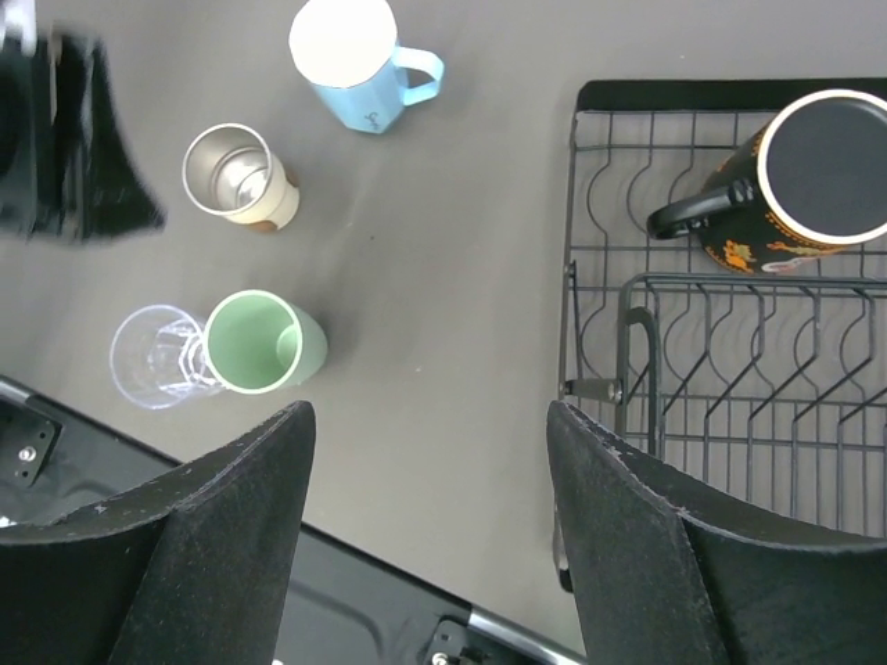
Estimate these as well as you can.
Q1. What distance lies between the dark mug at column 818, row 173 and the tips of the gripper, in centimeters? Round it.
A1. 34 centimetres

Q2. Current distance from fingertips to the dish rack at column 610, row 153, in centimeters? Round it.
A2. 41 centimetres

